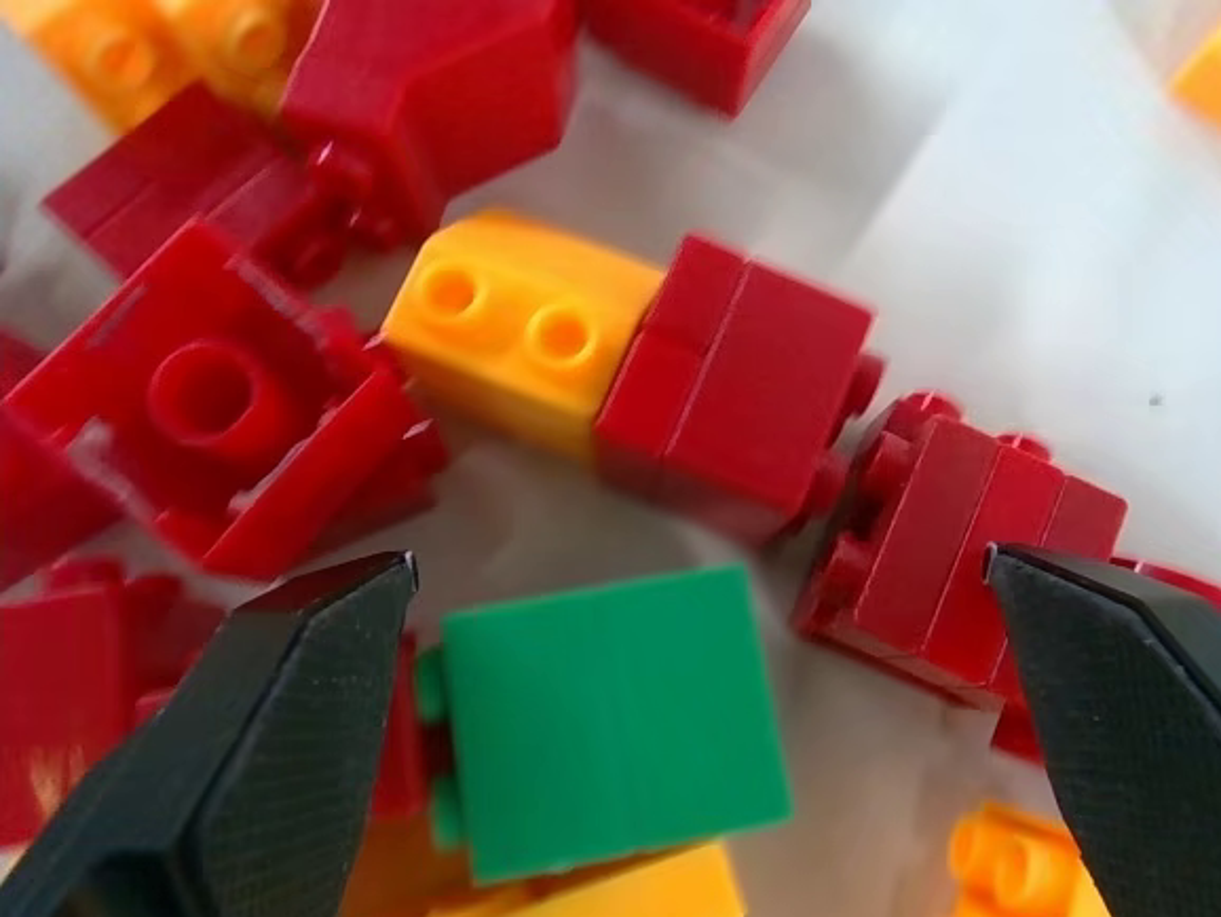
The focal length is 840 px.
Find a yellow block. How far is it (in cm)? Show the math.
Pixel: (514, 315)
Endpoints: (406, 280), (618, 365)
Span in the image = sqrt((618 - 406)^2 + (365 - 280)^2) = 228 px
Real span: about 2.8 cm
Depth = focal length * real span / span in the image = 840 * 2.8 / 228 = 10.3 cm
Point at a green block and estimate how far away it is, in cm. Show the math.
Pixel: (613, 708)
Endpoints: (457, 750), (769, 694)
Span in the image = sqrt((769 - 457)^2 + (750 - 694)^2) = 317 px
Real span: about 3.6 cm
Depth = focal length * real span / span in the image = 840 * 3.6 / 317 = 9.5 cm
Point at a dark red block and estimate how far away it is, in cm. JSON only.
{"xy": [415, 100], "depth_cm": 10.4}
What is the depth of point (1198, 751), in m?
0.066
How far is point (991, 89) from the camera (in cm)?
14.4
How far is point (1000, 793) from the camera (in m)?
0.122
